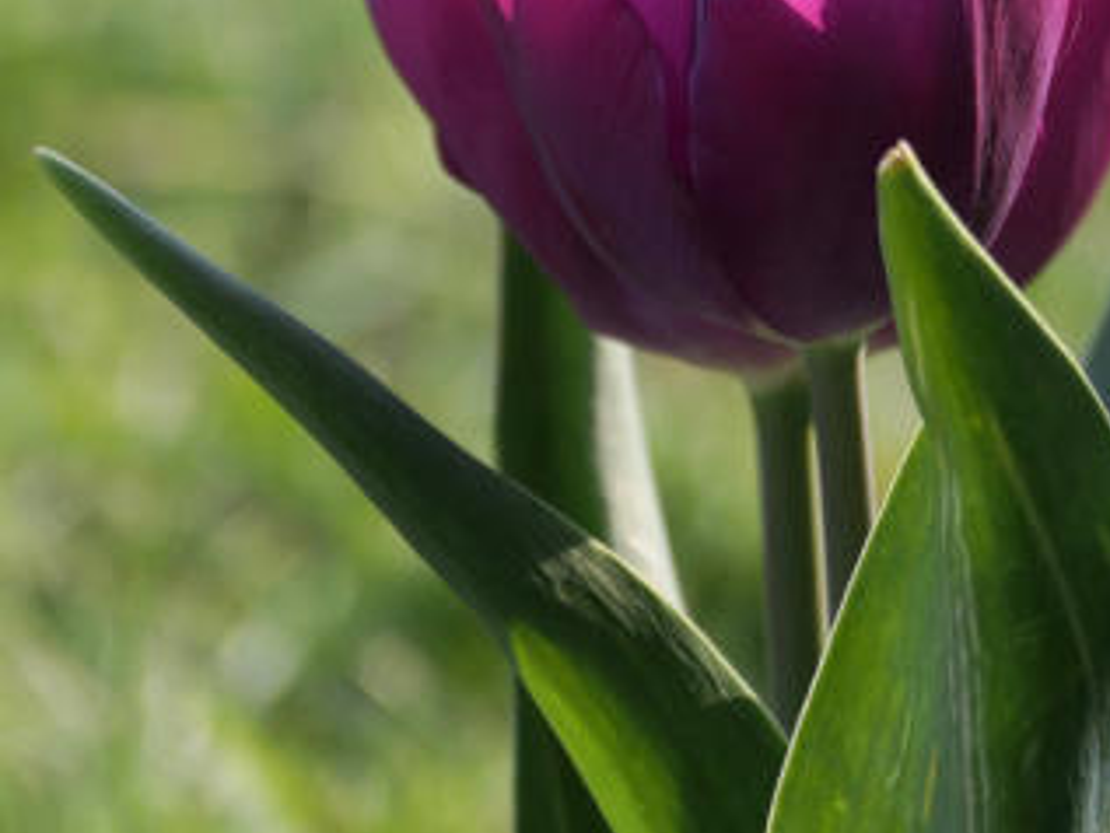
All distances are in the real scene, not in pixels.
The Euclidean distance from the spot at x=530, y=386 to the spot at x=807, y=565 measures 3.5cm.
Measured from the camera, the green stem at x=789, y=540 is 35.2cm away.
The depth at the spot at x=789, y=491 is 35.1cm.
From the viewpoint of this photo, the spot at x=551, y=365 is 37.7cm away.
